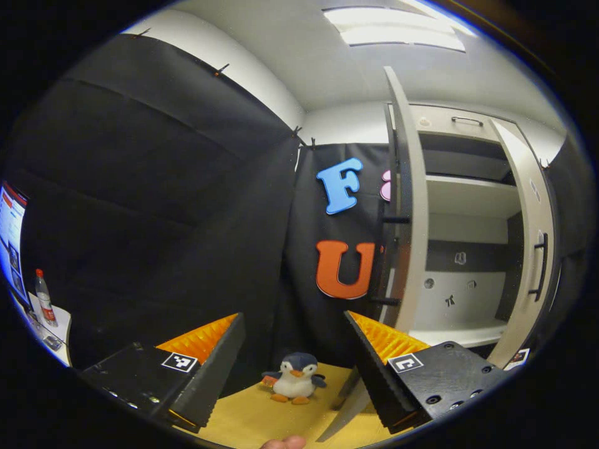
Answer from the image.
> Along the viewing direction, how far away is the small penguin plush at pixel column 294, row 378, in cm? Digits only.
39
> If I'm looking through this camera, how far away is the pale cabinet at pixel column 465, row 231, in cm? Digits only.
50
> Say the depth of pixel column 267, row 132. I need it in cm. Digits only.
88
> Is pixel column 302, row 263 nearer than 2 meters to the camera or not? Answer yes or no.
yes
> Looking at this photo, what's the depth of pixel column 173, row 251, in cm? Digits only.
52
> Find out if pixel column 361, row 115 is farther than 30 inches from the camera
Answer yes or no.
yes
